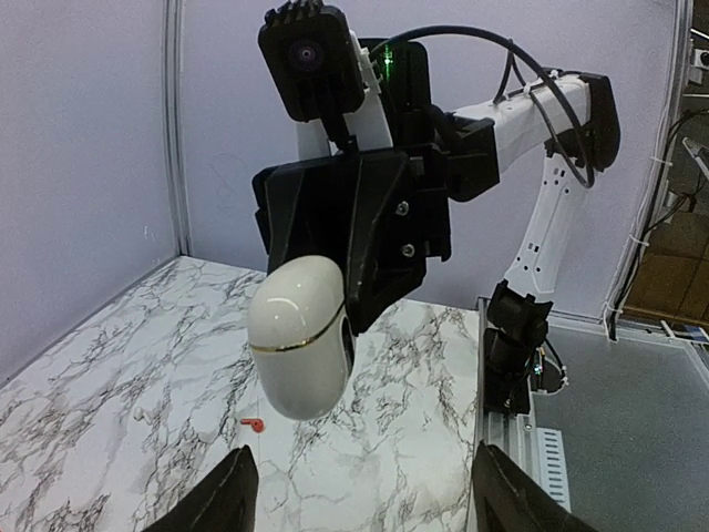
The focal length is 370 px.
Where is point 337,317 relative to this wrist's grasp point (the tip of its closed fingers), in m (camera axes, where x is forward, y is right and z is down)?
(0.015, -0.008, -0.040)

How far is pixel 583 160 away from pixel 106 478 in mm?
686

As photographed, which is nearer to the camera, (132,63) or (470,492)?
(470,492)

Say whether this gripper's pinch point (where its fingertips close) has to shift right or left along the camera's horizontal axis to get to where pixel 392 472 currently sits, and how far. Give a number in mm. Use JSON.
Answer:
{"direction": "right", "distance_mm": 35}

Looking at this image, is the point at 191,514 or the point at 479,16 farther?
the point at 479,16

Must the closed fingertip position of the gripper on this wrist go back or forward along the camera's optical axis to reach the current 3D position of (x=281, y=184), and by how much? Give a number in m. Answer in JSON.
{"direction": "forward", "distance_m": 0.073}

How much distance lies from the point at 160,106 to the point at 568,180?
825 millimetres

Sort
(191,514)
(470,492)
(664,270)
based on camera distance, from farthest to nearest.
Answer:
(664,270) → (470,492) → (191,514)

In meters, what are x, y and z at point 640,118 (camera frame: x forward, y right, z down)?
(0.499, 0.499, -0.277)

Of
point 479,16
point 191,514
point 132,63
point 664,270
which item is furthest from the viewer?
point 664,270

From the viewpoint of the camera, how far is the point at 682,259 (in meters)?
1.938

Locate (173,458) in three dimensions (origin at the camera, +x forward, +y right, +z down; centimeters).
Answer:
(37.3, -22.6, 22.2)

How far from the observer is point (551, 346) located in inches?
23.54

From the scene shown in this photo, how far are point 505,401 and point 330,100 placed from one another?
1.550 ft

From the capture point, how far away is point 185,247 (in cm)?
89.9

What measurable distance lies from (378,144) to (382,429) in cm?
37.1

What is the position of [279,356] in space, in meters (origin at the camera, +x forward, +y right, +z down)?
(0.092, -0.021, 0.021)

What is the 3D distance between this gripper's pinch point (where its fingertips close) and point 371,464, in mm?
349

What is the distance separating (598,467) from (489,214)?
0.476 m

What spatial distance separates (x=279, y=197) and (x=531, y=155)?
0.587 m

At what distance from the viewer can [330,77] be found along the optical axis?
5.73 inches

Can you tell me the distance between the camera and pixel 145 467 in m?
0.353

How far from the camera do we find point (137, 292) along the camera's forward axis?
2.269ft

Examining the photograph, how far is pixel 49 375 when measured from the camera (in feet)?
1.466

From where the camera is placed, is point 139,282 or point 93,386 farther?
point 139,282

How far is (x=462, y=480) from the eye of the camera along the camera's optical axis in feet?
1.234

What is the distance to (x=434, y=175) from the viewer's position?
7.25 inches
